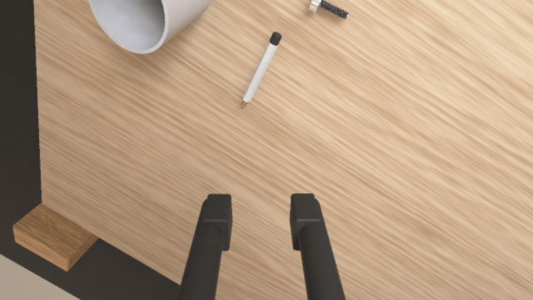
1. What does the arm have to do, in the gripper's frame, to bring its fingertips to the bolt in centimetres? Say it as you would aloud.
right by six centimetres, up by seven centimetres, forward by nineteen centimetres
2. Point x=421, y=251 — left of the gripper or not?
no
3. How far away along the pointing direction is the pencil from the gripper fingertips in centimetres? Say it as you would aloud.
twenty-two centimetres
4. I need the approach-axis distance from the fingertips to point x=500, y=152. Answer in centimetres. Say it as you would aloud.
sixteen centimetres
5. Is point x=504, y=102 further left than the gripper is?
no
